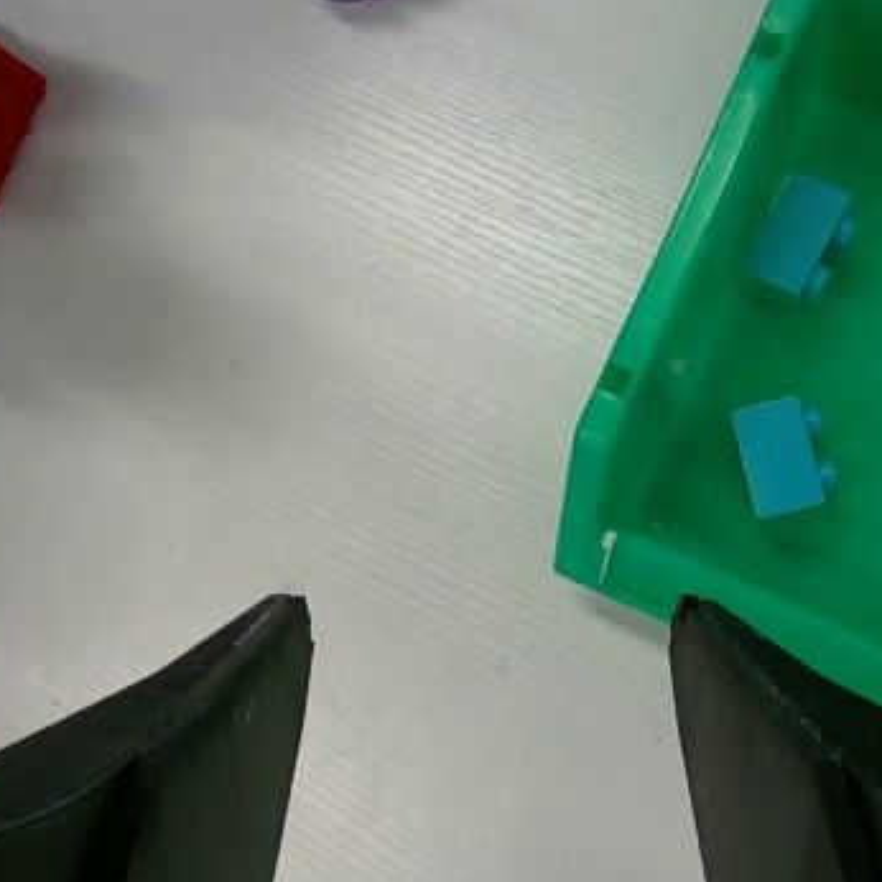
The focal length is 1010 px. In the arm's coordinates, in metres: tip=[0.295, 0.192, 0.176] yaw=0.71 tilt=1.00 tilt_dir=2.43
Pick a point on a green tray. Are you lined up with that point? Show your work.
Green tray: pixel (628, 539)
Going straight down, the gripper lands at: (622, 609)
Offset right in the image ≈ 0.006 m
Offset up in the image ≈ 0.020 m
Image right, in the arm's axes = (cos(yaw), sin(yaw)) = (cos(0.71), sin(0.71)) = (0.758, 0.652)
Image up, in the arm's axes = (-sin(yaw), cos(yaw)) = (-0.652, 0.758)
Move = offset right × image right + offset up × image up = 0.006 × (0.758, 0.652) + 0.020 × (-0.652, 0.758) = (-0.008, 0.019) m
Goal = tip + move = (0.295, 0.192) + (-0.008, 0.019) = (0.287, 0.211) m
Distance to move = √((-0.008)² + 0.019²) = 0.021 m
Lined up (within 0.02 m)? 0.021 ≥ 0.02, so no
